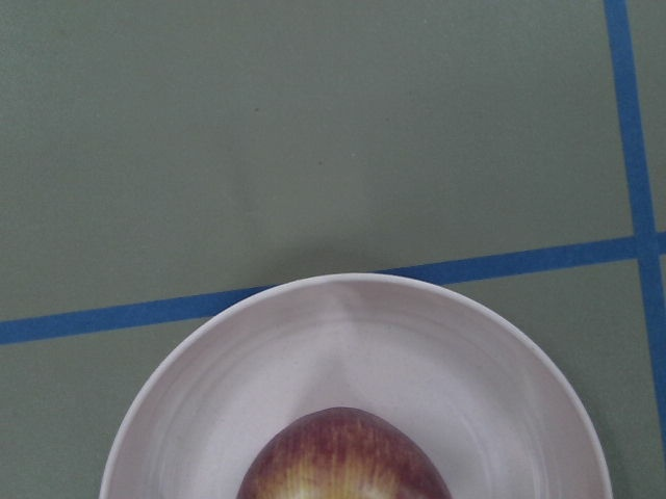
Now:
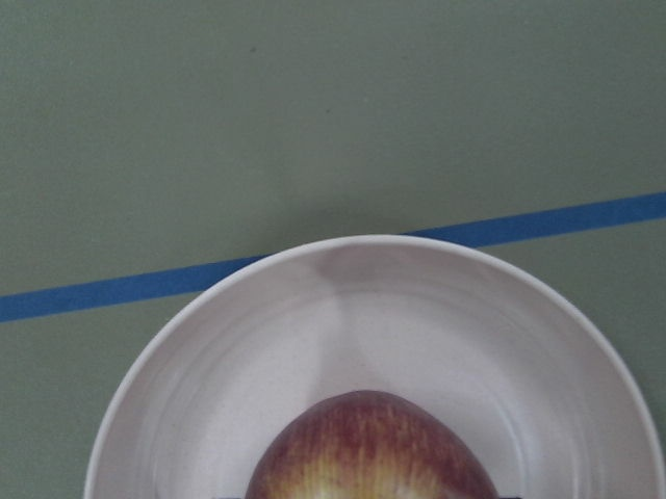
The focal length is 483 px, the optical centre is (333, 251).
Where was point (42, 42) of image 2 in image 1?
[74, 97]
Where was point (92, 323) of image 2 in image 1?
[108, 344]
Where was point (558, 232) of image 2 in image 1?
[521, 271]
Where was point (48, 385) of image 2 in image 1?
[66, 399]
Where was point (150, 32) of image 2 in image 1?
[168, 91]
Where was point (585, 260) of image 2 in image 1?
[545, 296]
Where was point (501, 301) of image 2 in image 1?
[468, 332]
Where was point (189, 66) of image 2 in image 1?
[202, 121]
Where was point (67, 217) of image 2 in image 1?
[89, 250]
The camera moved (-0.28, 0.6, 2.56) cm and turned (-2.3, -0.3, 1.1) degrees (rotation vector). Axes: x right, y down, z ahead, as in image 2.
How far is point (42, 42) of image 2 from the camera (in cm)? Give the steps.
Same point in image 1: (74, 97)
Lens distortion: small
With the camera's turn undone = (74, 97) rotated by (2.3, 0.3, -1.1) degrees = (71, 81)
Disparity in y = 81 - 42 = 39 px
Pixels from centre = 81 - 251 = -170 px
Depth = (focal length * move down - pixels from centre * move ahead) / disparity = (483 * 0.6 - (-170) * 2.56) / 39 = (289.8 - (-435.2)) / 39 = 725 / 39 = 18.6 cm
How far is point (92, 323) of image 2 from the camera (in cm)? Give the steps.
Same point in image 1: (108, 344)
Lens distortion: small
With the camera's turn undone = (108, 344) rotated by (2.3, 0.3, -1.1) degrees = (114, 328)
Disparity in x = 114 - 92 = 22 px
Pixels from centre = 114 - 333 = -219 px
Depth = (focal length * move right - pixels from centre * move ahead) / disparity = (483 * (-0.28) - (-219) * 2.56) / 22 = (-135.24 - (-560.64)) / 22 = 425.4 / 22 = 19.3 cm
